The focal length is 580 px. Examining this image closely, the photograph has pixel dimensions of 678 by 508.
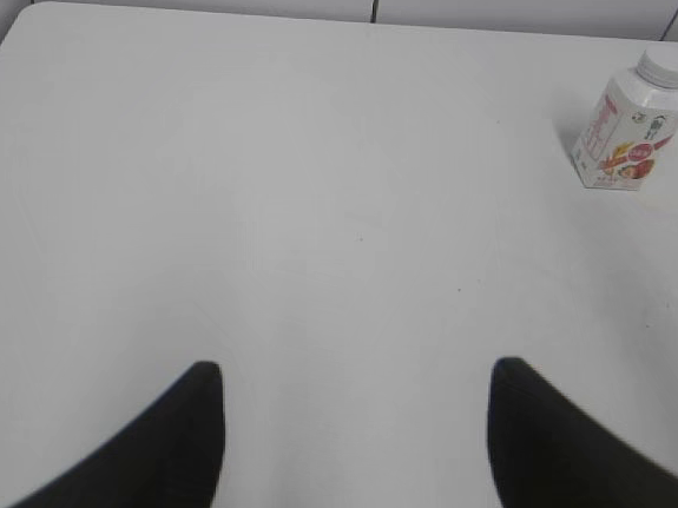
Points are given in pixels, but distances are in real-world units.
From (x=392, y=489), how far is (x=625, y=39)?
664mm

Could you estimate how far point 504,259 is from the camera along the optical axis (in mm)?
467

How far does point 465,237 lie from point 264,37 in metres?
0.339

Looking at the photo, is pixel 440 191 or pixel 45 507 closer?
pixel 45 507

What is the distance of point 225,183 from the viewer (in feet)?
1.602

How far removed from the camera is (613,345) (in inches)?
16.73

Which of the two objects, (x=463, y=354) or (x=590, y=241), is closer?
(x=463, y=354)

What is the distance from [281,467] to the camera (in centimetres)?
34.4

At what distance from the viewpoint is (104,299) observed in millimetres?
403

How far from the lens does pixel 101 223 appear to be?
446mm

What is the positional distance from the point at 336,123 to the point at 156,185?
18.2 centimetres

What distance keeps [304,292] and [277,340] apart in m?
0.044

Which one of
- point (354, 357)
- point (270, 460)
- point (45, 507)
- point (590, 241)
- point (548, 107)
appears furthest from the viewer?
point (548, 107)

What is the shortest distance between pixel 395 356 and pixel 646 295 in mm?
215

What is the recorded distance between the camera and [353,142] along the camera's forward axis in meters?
0.542

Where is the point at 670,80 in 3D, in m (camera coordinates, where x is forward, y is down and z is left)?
(0.463, -0.139, -0.266)

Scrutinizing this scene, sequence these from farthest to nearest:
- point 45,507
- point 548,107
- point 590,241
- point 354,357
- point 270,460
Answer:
point 548,107 → point 590,241 → point 354,357 → point 270,460 → point 45,507

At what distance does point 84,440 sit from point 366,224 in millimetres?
252

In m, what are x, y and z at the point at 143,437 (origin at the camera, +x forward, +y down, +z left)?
(0.088, 0.027, 0.029)

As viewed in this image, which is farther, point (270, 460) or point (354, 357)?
point (354, 357)

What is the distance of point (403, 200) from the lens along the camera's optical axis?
0.499 m

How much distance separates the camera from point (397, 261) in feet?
1.492

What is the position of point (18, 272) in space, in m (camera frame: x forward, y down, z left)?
(0.409, 0.013, 0.223)
